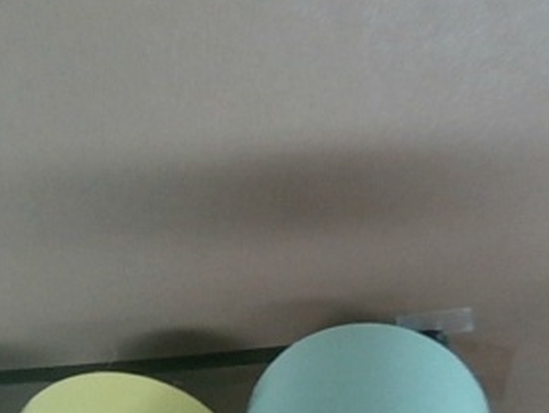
### Find the distance between the spot at (174, 334) and the camera.
31.7 centimetres

### Quick sanity check: the spot at (89, 202) more than 46 centimetres out from the camera? (Y/N)
N

### Is the spot at (155, 263) more than 50 centimetres from where the picture was taken? (Y/N)
N

### distance camera the spot at (538, 338)
29.2 centimetres

